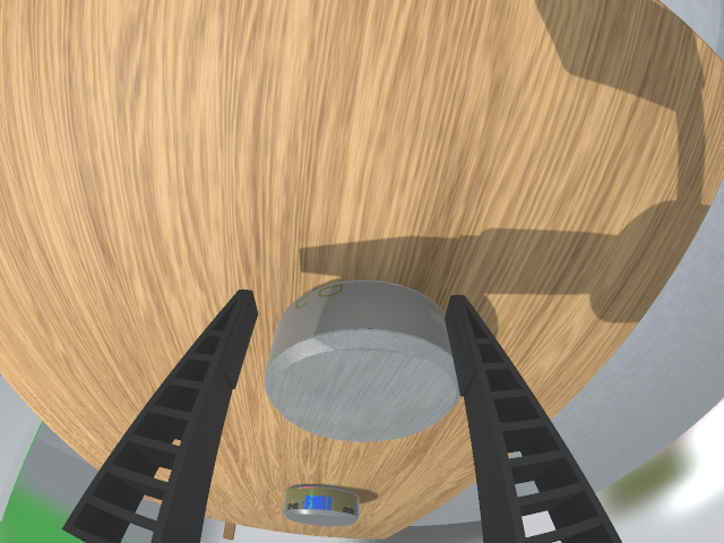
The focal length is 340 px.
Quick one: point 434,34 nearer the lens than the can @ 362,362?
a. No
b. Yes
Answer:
b
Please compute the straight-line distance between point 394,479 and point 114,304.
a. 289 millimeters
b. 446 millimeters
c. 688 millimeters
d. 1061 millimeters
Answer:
a
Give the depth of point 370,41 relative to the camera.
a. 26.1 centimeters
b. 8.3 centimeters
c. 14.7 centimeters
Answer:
b
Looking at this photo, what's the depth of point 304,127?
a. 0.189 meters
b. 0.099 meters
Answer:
b
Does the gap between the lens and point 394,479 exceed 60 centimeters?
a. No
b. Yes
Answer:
a
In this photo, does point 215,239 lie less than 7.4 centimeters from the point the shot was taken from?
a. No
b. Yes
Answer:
a
